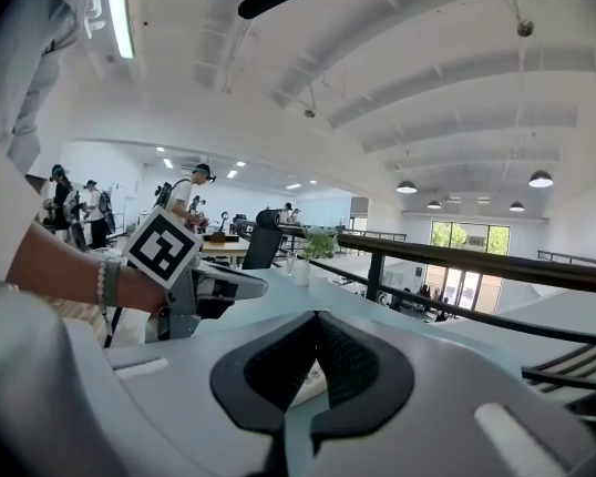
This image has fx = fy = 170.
1. Tell me if the spot at pixel (392, 158) is beyond 8 ft from the camera. Answer in JSON.
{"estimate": true}
2. Please report the distance between the lens and the spot at pixel (205, 247). I need it in feet. Roughly is fine. Answer in JSON.
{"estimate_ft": 5}
3. The spot at pixel (287, 190) is how far from the camera (feet)? Roughly is fine. Answer in JSON.
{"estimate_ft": 19}
4. I'd like the distance from the camera to the spot at pixel (417, 98). I need it in feet. Roughly is fine. Answer in JSON.
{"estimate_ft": 7}
5. How far does the spot at pixel (176, 121) lie from the point of view of this shot (feet)? Roughly is fine. Answer in JSON.
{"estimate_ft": 8}
